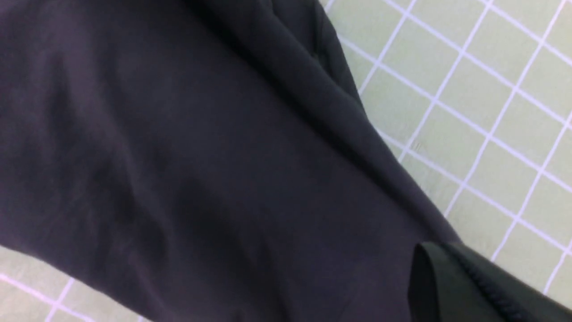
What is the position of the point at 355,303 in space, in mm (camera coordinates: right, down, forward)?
(40, 87, 263)

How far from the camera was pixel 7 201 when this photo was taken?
0.763 feet

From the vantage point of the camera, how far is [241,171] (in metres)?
0.25

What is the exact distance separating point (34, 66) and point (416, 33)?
23.9 centimetres

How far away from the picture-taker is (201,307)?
246 millimetres

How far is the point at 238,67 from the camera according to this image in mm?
250

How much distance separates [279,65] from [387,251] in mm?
136

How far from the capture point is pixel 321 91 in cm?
25.3

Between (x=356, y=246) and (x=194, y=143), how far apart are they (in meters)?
0.12

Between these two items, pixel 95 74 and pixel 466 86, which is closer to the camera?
pixel 95 74

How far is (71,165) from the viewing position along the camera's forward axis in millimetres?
238

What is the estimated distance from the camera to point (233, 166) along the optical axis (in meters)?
0.25

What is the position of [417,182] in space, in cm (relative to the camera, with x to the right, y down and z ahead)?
(8.4, 1.0, 27.8)

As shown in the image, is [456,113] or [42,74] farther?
[456,113]

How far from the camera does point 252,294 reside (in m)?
0.25

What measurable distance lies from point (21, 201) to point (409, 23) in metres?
0.26

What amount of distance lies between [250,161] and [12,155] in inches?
5.37

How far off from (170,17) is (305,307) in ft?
0.64

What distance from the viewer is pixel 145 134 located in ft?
0.79

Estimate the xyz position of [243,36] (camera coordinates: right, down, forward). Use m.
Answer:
(-0.031, -0.080, 0.248)
